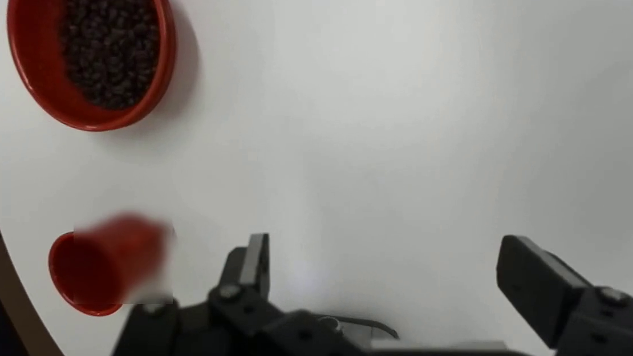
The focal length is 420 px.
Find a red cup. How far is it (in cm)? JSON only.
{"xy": [88, 274], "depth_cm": 46.0}
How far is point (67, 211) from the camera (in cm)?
50.7
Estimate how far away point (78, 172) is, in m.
0.486
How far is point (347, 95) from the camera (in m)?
0.379
